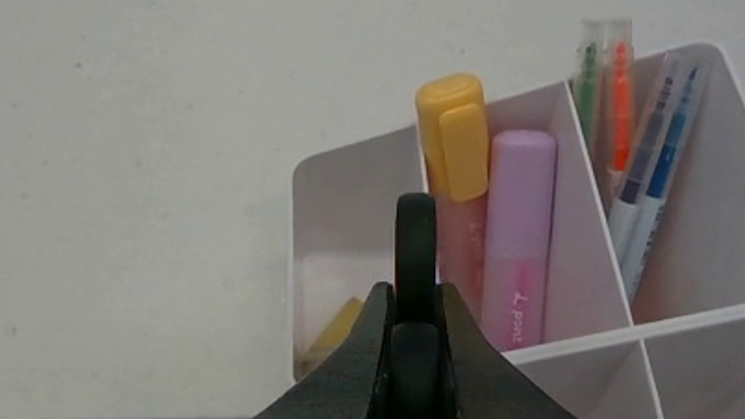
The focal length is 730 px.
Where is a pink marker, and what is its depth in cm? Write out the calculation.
Location: (514, 253)
Edge pixels: (487, 237), (550, 242)
Apparent size = √((550 - 487)² + (242 - 237)²) = 63 px
Physical size ≈ 2.3 cm
Distance = focal length × physical size / apparent size = 730 × 2.3 / 63 = 26.7 cm
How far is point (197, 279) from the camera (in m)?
0.322
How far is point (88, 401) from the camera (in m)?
0.289
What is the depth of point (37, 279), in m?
0.314
